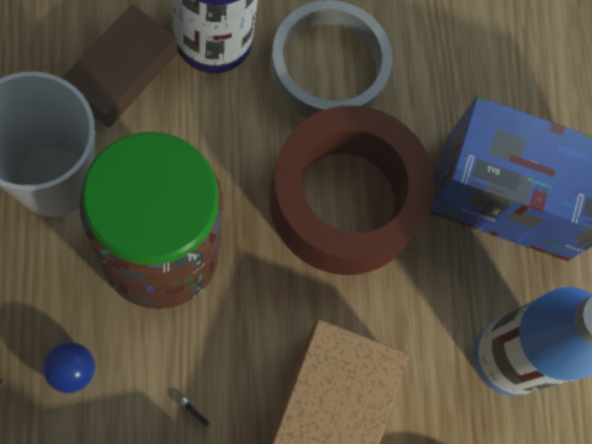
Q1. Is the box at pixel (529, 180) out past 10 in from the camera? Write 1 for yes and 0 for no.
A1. 1

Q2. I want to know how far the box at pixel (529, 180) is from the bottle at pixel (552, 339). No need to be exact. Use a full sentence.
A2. As the crow flies, the box at pixel (529, 180) to the bottle at pixel (552, 339) is 5 in.

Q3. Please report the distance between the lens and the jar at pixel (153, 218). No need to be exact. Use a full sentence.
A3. From where the picture was taken, the jar at pixel (153, 218) is about 20 in away.

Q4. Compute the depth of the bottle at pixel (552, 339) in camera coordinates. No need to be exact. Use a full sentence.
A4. The estimated depth of the bottle at pixel (552, 339) from the camera is 21 in.

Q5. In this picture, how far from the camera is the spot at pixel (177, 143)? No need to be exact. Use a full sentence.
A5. Measured from the camera, the spot at pixel (177, 143) is 21 in away.

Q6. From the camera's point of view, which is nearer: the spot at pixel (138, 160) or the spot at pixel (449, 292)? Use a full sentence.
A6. In the comparison between the spot at pixel (138, 160) and the spot at pixel (449, 292), the closer to the camera is the spot at pixel (138, 160).

